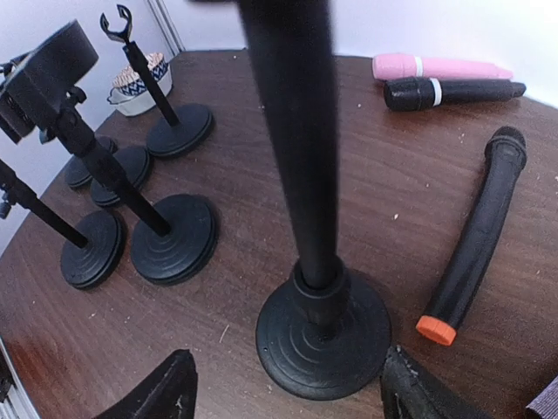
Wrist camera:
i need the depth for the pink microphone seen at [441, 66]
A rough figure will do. Approximately 36 centimeters
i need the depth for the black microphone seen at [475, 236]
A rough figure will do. Approximately 21 centimeters
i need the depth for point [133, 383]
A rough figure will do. Approximately 23 centimeters
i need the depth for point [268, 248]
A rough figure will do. Approximately 29 centimeters
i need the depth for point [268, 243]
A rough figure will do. Approximately 29 centimeters
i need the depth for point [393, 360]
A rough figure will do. Approximately 8 centimeters
